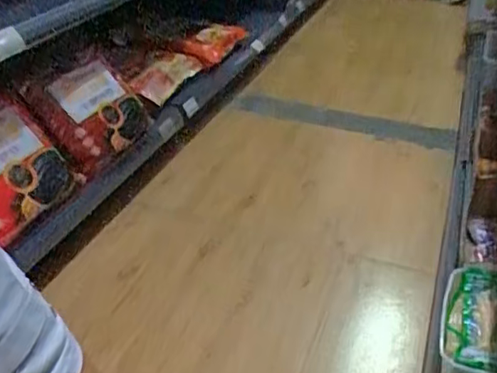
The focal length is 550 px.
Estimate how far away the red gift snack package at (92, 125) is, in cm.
119.8
